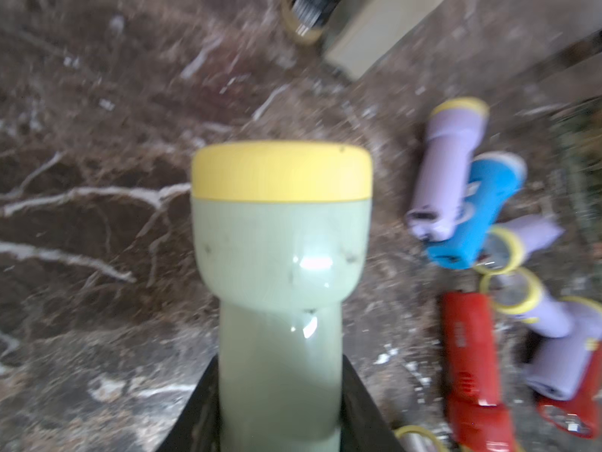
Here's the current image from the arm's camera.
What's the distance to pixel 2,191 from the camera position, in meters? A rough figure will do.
0.11m
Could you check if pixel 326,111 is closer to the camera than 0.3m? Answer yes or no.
Yes
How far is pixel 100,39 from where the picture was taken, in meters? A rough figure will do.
0.14m
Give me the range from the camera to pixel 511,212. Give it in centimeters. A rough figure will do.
35cm
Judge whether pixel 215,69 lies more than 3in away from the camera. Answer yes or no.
Yes
